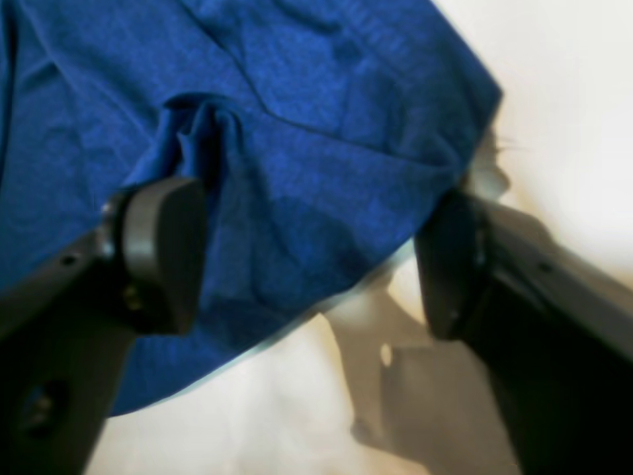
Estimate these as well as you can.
At which pixel can you see the shirt, and how far away, in inches? (253, 157), 5 inches
Is it the spot at (409, 440) or the spot at (106, 368) that's closer to the camera? The spot at (106, 368)
